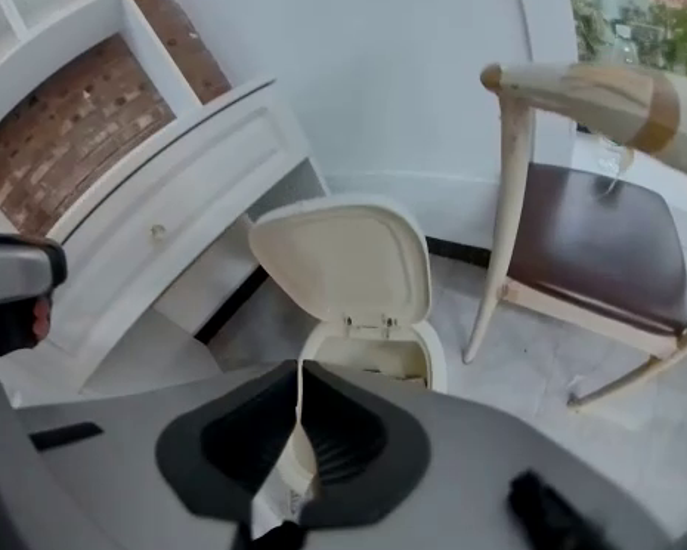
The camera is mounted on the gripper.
By my estimate, the point at column 458, row 76 is 0.373 m from the camera.
The point at column 228, row 302 is at a depth of 0.992 m.
In this image, the depth of the point at column 448, row 225 is roughly 0.740 m.
The extra depth of the point at column 166, row 86 over the point at column 113, row 299 is 0.212 m.
Between the point at column 232, row 65 and the point at column 285, row 255, the one that lies farther from the camera is the point at column 232, row 65.
The 3D distance between the point at column 228, row 302 and the point at column 458, row 76 comes to 1.186 m.
